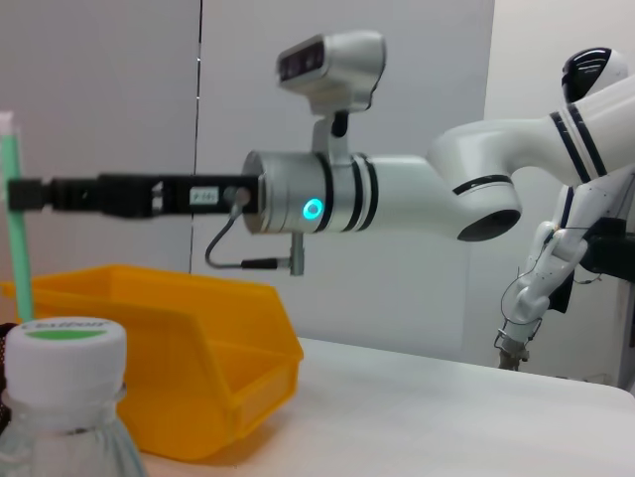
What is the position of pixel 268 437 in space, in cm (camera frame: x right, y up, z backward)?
(-3.7, -17.0, -52.6)

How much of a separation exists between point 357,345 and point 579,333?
1.989 metres

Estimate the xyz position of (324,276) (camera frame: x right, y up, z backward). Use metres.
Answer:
(0.020, -0.050, -0.848)

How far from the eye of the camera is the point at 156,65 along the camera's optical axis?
77.0cm

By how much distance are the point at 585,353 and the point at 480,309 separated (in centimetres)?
45.7

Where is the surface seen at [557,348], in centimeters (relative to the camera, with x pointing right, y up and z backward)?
(102.8, -44.9, -254.8)

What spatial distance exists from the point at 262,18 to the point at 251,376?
20.33 inches

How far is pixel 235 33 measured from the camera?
33.44 inches

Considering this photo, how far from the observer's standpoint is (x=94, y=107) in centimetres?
66.7

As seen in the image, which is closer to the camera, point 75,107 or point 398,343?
point 75,107

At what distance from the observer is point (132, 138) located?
0.734 metres

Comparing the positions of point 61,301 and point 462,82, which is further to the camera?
point 462,82

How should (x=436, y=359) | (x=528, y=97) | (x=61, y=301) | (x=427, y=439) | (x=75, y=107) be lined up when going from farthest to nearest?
(x=528, y=97), (x=436, y=359), (x=75, y=107), (x=427, y=439), (x=61, y=301)

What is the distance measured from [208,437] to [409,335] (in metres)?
0.436

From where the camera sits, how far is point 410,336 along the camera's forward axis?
0.825 metres

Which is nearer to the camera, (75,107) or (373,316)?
(75,107)

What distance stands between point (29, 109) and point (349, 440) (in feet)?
1.404

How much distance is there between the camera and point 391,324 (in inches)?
32.69

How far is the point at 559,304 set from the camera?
6.454ft

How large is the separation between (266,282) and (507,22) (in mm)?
1990

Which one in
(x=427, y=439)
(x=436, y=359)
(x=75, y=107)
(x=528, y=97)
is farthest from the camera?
(x=528, y=97)

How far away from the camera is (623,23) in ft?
7.601

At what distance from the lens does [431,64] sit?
2.596 ft
